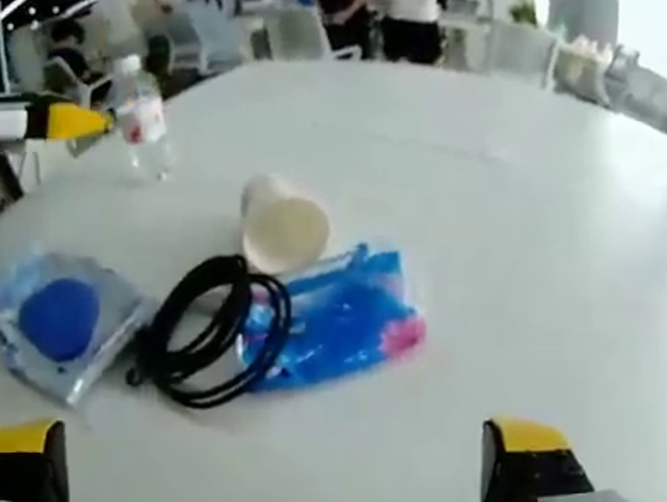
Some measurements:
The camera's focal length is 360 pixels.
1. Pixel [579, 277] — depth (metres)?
Its depth is about 0.290 m.
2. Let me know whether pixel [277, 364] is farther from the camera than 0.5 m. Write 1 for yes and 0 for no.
0
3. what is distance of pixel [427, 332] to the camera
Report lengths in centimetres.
Roughly 25.0 cm from the viewpoint.
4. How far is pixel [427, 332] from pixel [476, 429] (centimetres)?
They're about 8.0 cm apart.
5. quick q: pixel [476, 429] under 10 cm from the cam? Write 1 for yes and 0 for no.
0
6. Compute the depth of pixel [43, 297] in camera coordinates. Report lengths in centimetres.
Looks like 25.4 cm.
